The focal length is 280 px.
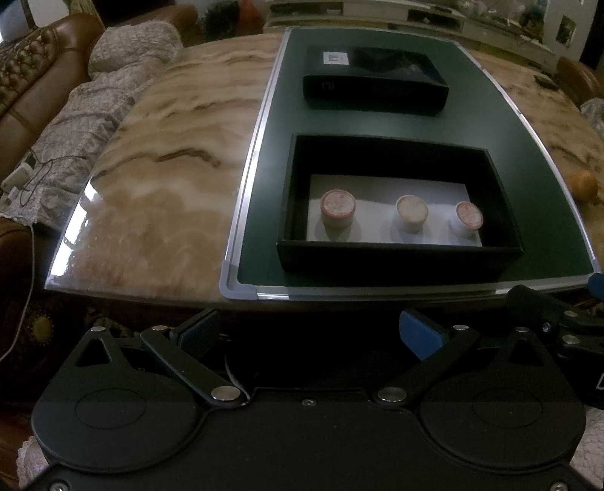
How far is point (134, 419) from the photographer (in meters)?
0.044

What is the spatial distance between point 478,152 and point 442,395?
35.2 centimetres

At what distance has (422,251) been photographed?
0.244 m

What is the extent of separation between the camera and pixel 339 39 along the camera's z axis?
616mm

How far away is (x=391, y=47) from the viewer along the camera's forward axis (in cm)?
59.0

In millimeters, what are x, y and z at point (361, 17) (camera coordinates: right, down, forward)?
(363, -1547, 1439)

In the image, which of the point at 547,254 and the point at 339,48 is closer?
the point at 547,254

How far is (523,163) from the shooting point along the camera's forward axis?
0.373m

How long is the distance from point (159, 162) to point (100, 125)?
23.16 inches

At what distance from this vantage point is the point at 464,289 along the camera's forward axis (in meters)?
0.276

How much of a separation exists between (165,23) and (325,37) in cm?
91.6

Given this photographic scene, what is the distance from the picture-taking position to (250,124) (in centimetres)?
44.0

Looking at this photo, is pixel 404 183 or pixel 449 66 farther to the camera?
pixel 449 66

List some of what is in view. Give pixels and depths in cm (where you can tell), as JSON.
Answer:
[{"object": "black lid", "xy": [376, 81], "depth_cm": 41.5}, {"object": "open black box", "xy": [396, 260], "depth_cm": 25.9}, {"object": "dark green mat", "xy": [271, 150], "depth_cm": 38.8}, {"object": "orange fruit", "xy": [583, 184]}, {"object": "marble table", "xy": [162, 170], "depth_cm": 40.1}]

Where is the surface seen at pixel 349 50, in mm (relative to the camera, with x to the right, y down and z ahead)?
(82, -391, 471)

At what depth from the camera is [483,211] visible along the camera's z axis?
31.0cm

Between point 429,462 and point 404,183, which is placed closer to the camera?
point 429,462

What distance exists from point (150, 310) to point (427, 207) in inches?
14.79
